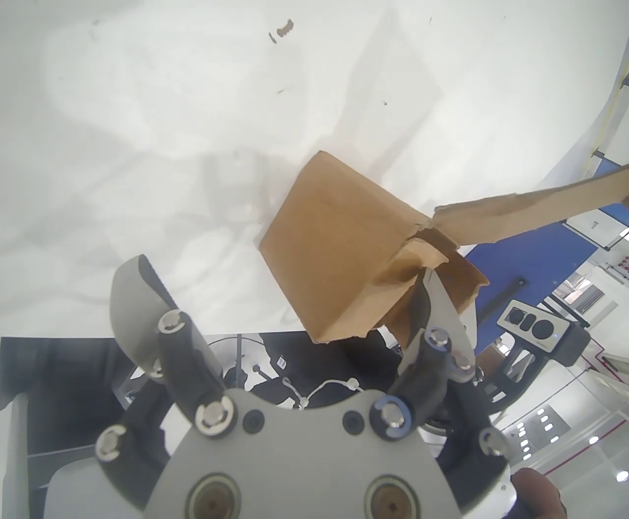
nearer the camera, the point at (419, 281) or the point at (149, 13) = point at (149, 13)
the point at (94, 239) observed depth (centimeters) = 11
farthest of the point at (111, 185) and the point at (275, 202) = point at (275, 202)
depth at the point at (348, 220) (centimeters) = 12
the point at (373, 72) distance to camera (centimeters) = 13
